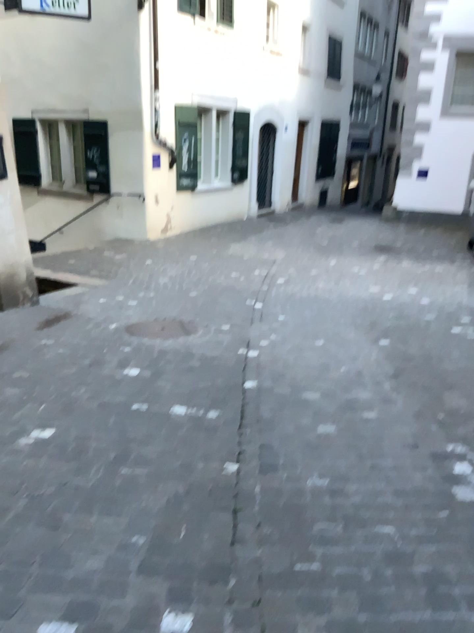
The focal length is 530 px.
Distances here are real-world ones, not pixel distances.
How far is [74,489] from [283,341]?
2808 mm

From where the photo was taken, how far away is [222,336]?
484 cm

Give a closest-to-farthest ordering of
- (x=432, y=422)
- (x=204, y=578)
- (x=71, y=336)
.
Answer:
(x=204, y=578) → (x=432, y=422) → (x=71, y=336)

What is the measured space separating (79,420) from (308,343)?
2.35 m

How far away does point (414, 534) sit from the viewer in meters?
2.03

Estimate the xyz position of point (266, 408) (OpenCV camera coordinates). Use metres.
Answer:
(0.19, 0.61, 3.29)

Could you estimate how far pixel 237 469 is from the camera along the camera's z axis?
8.22 feet

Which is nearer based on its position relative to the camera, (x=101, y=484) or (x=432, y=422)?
(x=101, y=484)

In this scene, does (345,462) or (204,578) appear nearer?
(204,578)

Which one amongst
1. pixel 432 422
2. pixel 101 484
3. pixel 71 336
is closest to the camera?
pixel 101 484

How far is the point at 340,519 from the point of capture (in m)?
2.12

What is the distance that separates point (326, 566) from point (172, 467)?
0.91 meters

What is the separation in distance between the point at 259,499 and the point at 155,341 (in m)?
2.47

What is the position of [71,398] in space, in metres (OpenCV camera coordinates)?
(-1.01, 0.54, 3.24)

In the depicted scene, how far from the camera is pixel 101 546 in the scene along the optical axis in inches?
74.3

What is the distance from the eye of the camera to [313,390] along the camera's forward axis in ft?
11.8

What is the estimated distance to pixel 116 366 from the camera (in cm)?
388

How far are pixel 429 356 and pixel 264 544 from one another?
2.83m

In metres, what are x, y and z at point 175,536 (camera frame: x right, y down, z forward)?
(-0.23, 0.85, 1.98)

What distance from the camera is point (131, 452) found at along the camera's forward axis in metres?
2.61

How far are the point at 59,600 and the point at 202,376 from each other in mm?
2251

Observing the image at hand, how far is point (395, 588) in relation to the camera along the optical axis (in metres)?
1.74
